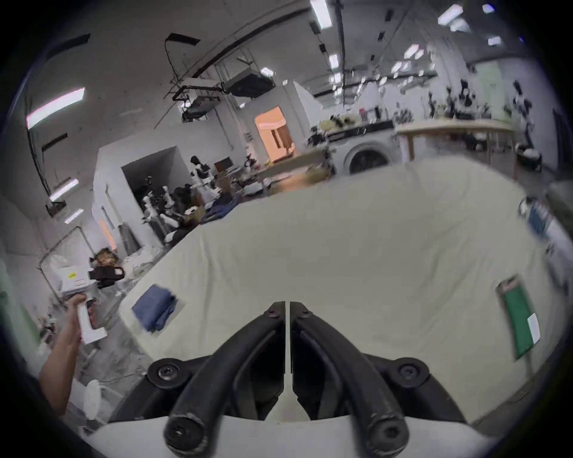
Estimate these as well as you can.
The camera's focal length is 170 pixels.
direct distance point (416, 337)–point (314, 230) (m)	0.4
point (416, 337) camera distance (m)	0.2
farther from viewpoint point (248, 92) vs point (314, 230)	point (248, 92)
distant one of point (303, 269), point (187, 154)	point (187, 154)
